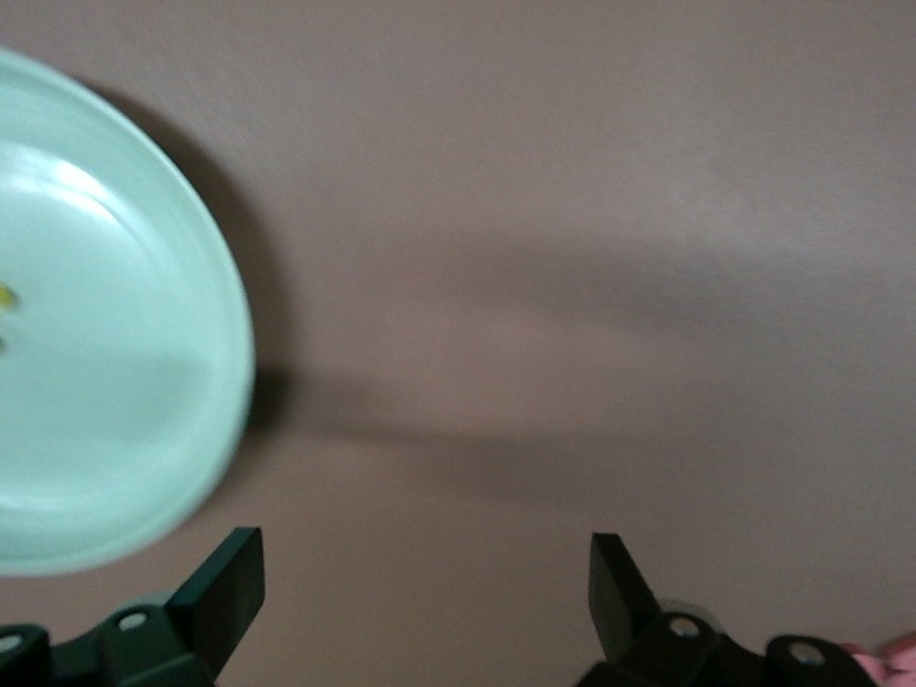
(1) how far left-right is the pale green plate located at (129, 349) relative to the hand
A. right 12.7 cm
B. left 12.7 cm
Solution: B
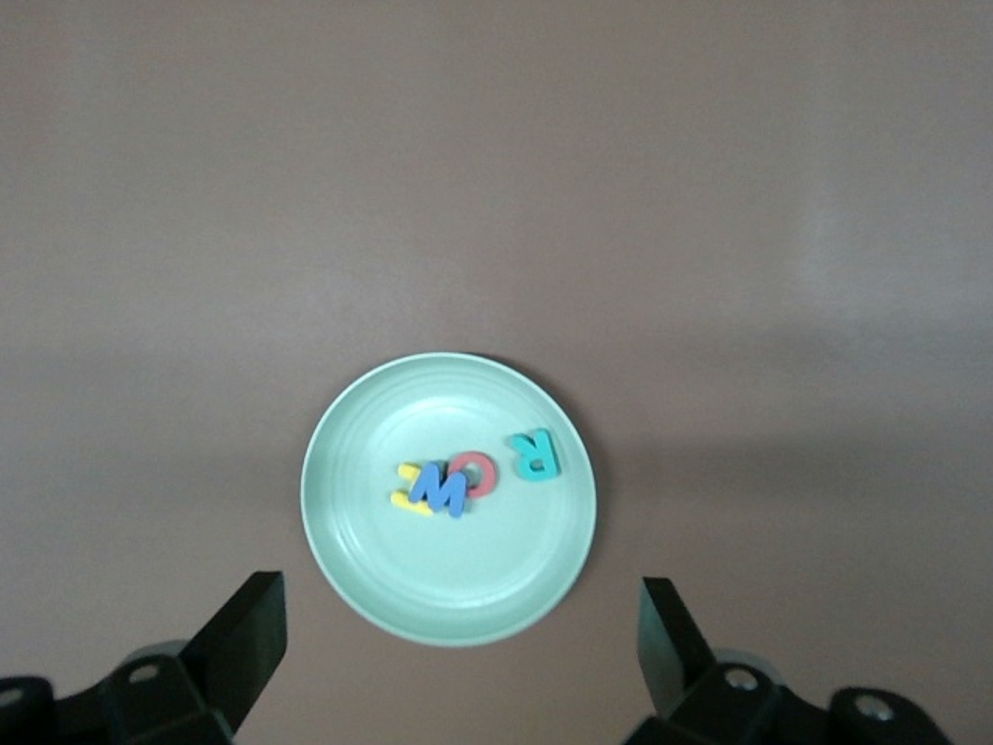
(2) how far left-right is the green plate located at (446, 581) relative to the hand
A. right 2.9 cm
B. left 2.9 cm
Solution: B
